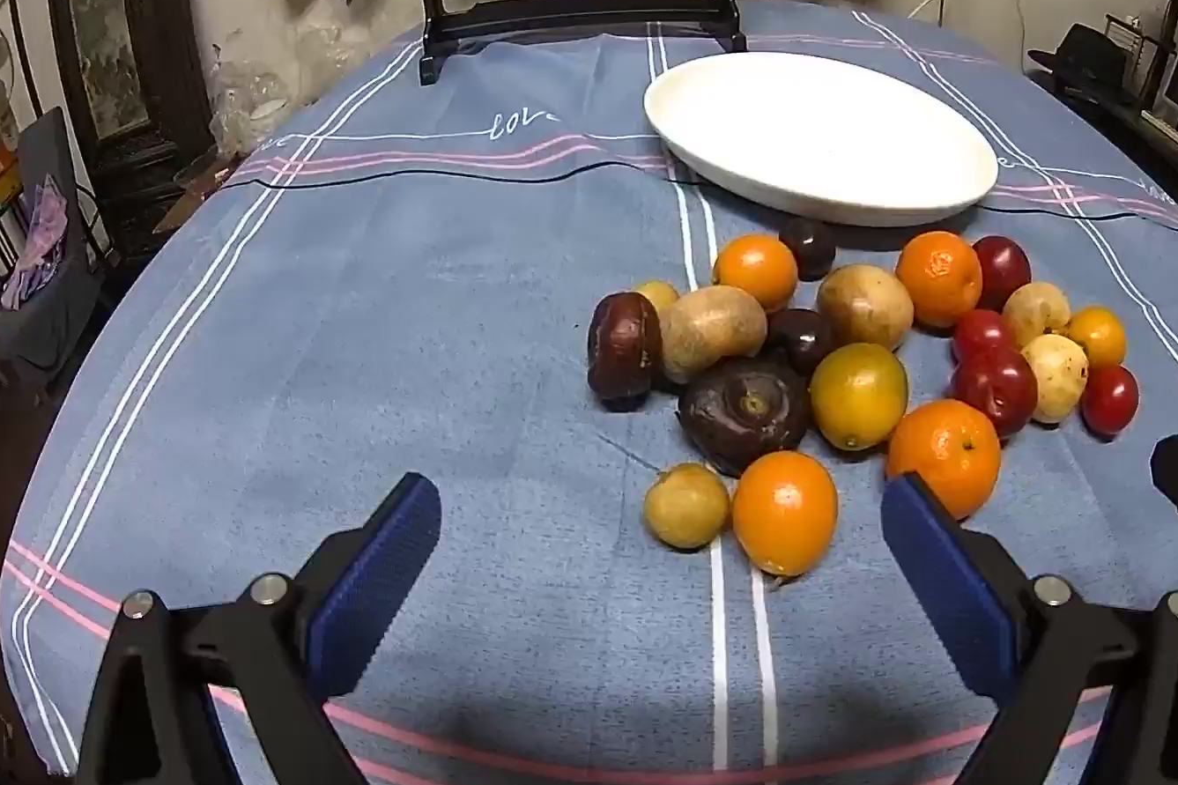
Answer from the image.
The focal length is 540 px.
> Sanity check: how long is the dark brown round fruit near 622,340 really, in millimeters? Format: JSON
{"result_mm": 40}
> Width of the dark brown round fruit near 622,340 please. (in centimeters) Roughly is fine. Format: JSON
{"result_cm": 3}
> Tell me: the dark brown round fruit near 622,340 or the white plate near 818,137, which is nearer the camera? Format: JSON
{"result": "dark brown round fruit"}
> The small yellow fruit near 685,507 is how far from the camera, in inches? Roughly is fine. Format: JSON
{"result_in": 6}
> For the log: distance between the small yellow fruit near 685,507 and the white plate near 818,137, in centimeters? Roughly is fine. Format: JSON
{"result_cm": 31}
